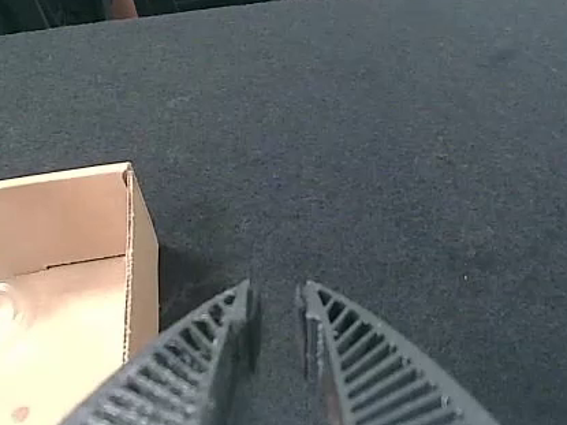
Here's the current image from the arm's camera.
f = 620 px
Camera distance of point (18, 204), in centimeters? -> 25.7 centimeters
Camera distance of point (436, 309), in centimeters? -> 24.1 centimeters
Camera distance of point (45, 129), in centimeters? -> 34.4 centimeters
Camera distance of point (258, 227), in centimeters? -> 28.0 centimeters
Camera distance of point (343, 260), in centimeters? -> 26.2 centimeters
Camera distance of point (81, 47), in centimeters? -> 39.2 centimeters
